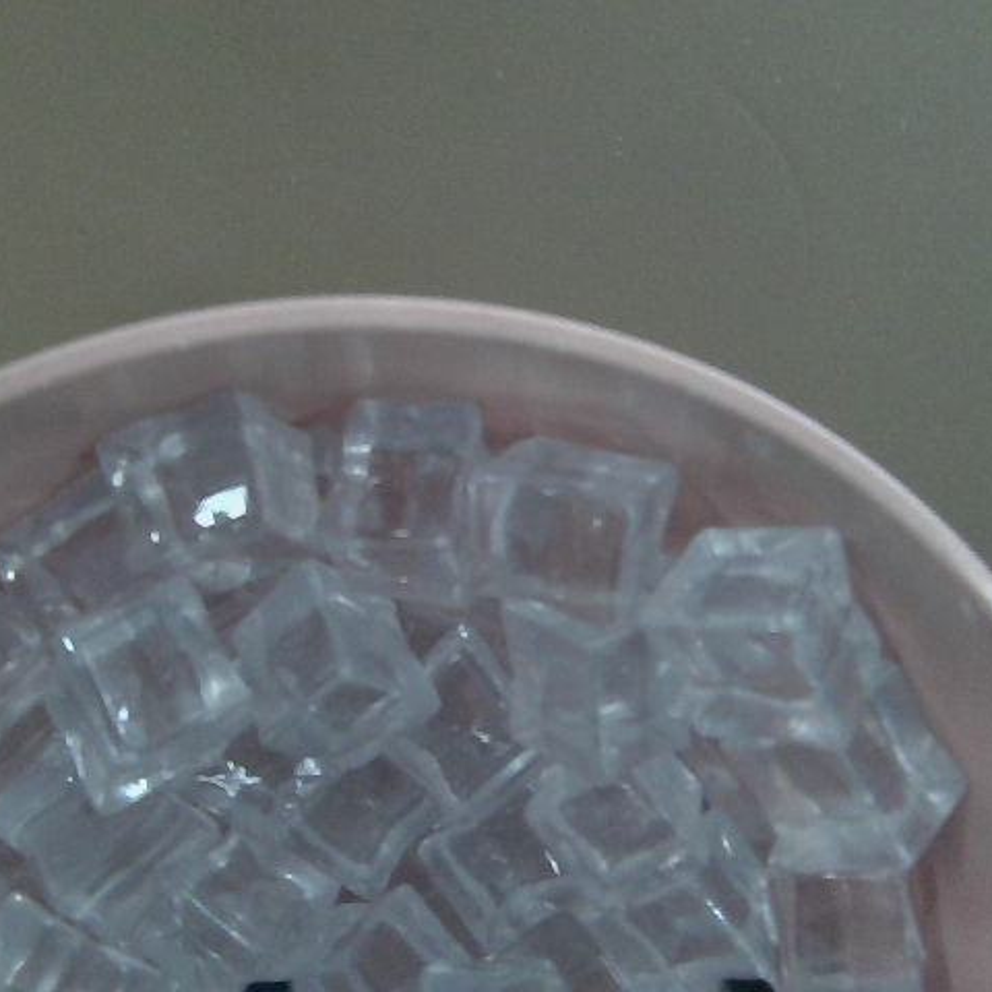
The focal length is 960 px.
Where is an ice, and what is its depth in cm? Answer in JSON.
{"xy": [339, 660], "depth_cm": 14.3}
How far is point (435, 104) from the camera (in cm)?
20.2
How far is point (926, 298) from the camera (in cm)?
21.5
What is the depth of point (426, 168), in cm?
20.2
